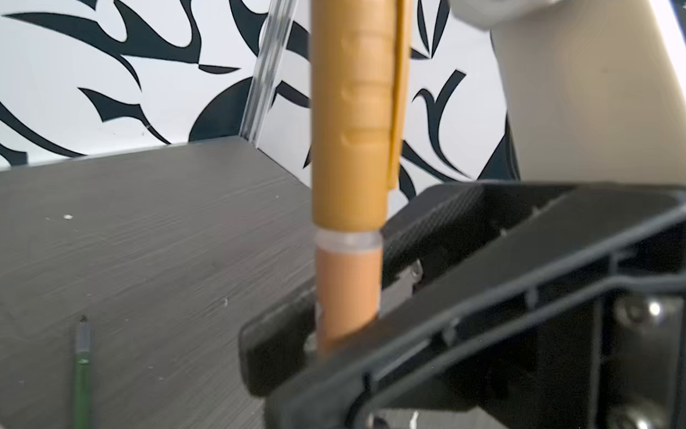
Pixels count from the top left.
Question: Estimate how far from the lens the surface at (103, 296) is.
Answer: approx. 37.2 cm

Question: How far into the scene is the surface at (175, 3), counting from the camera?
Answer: approx. 59.7 cm

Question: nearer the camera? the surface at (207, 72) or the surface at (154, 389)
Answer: the surface at (154, 389)

